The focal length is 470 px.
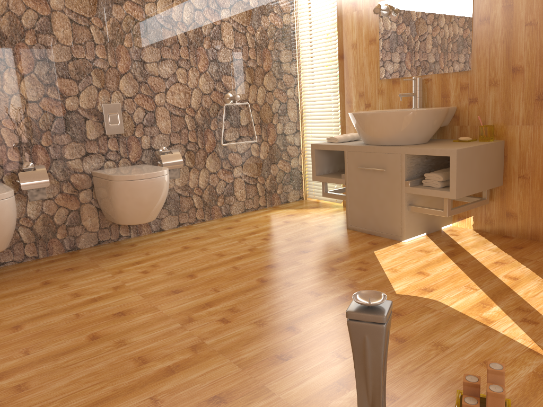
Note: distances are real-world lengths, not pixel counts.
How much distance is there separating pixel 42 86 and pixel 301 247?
6.05 feet

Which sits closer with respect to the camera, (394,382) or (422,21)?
(394,382)

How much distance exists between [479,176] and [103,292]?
82.7 inches

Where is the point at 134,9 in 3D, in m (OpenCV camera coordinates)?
(-0.91, -1.28, 3.11)

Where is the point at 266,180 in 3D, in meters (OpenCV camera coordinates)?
(-0.04, -0.19, 3.95)

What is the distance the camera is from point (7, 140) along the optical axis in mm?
2760

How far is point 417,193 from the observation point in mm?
2697

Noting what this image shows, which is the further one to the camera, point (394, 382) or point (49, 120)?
point (49, 120)

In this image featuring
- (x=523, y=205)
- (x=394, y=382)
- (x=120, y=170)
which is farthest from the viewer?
(x=120, y=170)

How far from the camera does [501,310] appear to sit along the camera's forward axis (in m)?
1.88

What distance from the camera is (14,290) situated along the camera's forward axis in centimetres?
245

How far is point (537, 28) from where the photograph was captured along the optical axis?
250 centimetres

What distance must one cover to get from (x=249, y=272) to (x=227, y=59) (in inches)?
72.3

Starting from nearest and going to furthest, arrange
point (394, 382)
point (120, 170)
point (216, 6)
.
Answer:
point (394, 382)
point (120, 170)
point (216, 6)

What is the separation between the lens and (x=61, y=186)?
2973mm

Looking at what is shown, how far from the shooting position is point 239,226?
347 centimetres

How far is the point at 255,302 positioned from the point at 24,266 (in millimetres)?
1591

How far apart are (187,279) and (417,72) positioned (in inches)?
78.9

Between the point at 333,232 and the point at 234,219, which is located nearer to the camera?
the point at 333,232

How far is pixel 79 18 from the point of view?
2.91 meters

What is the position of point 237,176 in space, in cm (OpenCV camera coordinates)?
(-27, -22, 377)

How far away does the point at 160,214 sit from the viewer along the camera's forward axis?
3408 mm

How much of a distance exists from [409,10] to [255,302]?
220 centimetres
